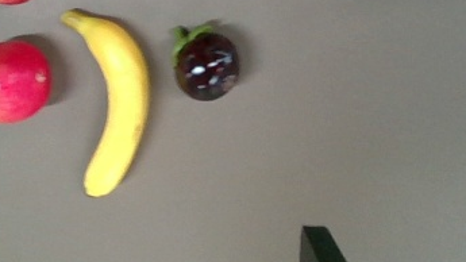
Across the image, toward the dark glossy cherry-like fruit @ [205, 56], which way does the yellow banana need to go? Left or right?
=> right
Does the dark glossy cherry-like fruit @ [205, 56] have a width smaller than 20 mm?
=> no
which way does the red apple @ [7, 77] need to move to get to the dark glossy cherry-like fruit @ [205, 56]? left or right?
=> right
